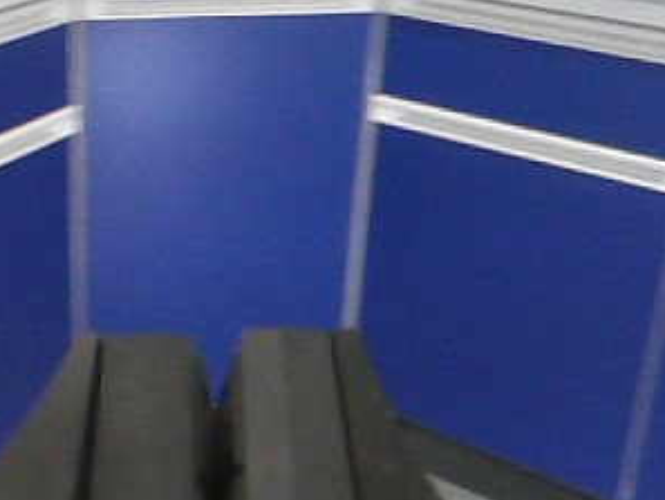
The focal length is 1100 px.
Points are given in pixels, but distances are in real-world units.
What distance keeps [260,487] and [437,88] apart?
4.274 ft

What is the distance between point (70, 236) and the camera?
4.505ft

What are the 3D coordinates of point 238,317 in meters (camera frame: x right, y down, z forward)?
(-0.126, 0.090, 1.490)

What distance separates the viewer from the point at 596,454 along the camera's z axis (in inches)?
57.64

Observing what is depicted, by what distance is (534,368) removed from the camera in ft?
4.77

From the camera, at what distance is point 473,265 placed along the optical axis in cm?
143.7

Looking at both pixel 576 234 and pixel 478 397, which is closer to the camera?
pixel 576 234

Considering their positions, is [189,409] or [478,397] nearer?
[189,409]

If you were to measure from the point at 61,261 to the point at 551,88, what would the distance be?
62.9 cm

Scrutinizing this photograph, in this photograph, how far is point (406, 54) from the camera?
1.37m

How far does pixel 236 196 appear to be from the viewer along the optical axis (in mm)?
1423

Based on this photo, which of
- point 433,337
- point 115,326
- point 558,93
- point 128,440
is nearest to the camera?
point 128,440

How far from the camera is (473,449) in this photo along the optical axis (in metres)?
1.55

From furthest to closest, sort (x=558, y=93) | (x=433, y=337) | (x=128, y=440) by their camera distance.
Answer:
(x=433, y=337) > (x=558, y=93) > (x=128, y=440)

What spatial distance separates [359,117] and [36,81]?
420 mm

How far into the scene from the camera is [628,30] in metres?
1.23

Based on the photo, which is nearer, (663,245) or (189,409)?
(189,409)

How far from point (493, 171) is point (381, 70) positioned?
0.610 ft

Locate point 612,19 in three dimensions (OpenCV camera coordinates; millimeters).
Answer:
(305, -254, 1236)

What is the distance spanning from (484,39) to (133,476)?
1.27 meters

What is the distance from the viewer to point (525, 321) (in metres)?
1.44

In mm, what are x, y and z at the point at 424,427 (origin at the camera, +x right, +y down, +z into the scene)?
(123, 240, 1578)

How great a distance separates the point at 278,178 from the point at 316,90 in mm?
125
